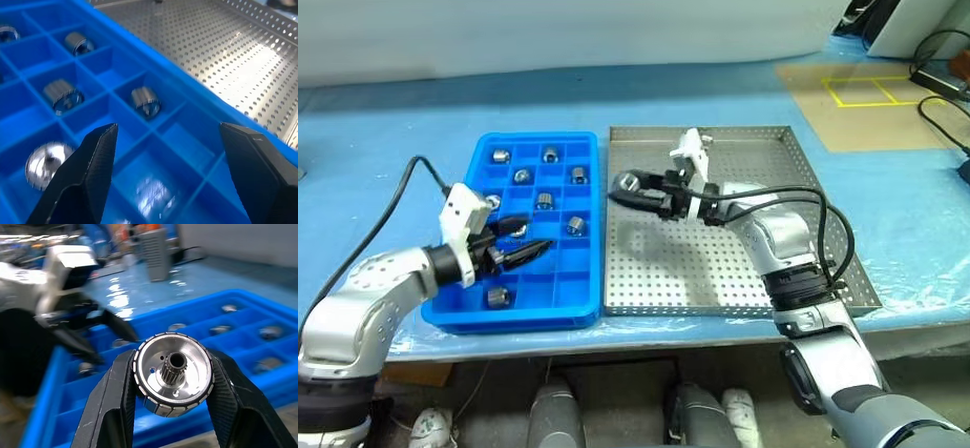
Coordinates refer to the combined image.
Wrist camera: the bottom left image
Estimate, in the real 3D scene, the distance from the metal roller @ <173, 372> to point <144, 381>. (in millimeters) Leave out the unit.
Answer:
12
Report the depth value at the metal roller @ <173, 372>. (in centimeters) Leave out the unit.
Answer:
7.2
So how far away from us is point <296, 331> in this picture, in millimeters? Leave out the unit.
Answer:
239
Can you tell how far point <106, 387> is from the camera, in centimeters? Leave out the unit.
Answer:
6.7
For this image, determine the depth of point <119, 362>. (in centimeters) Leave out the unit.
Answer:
8.0
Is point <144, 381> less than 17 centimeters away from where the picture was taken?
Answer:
yes
